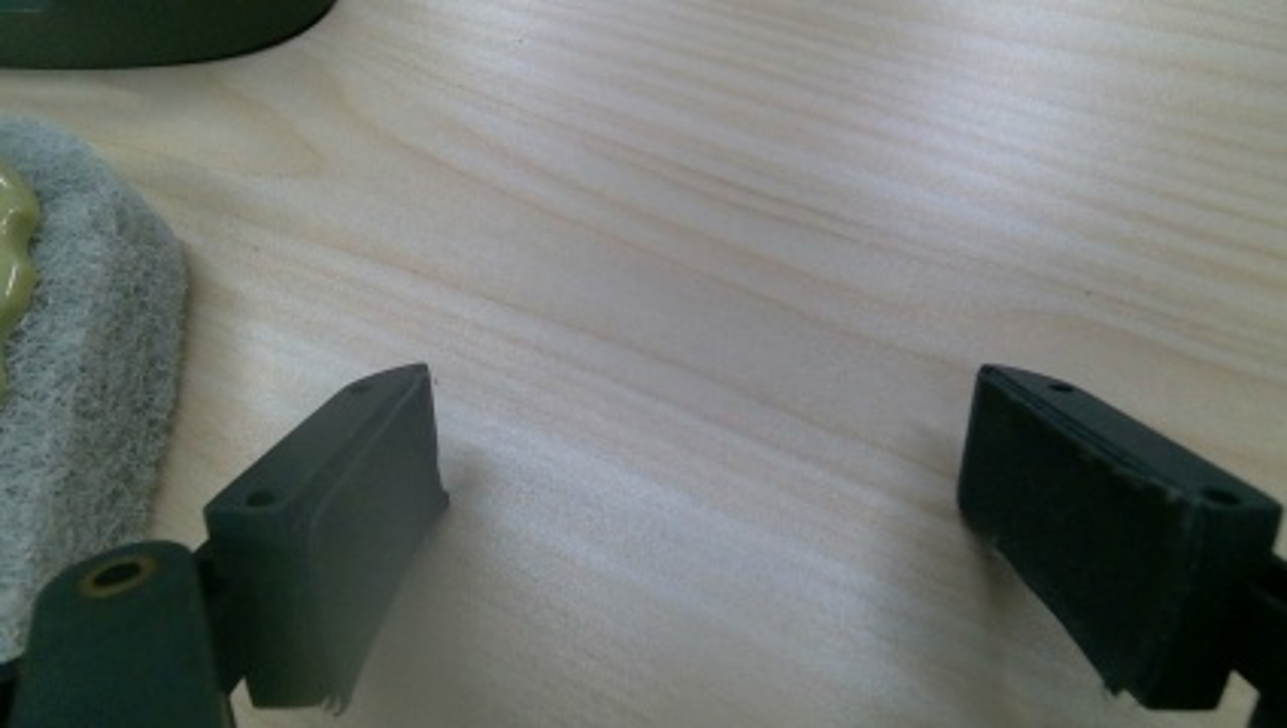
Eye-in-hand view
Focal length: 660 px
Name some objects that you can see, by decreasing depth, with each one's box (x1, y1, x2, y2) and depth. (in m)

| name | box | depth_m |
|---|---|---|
| gray felt object | [0, 115, 185, 661] | 0.093 |
| dark green object | [959, 367, 1287, 716] | 0.069 |
| dark green object | [0, 364, 449, 728] | 0.067 |

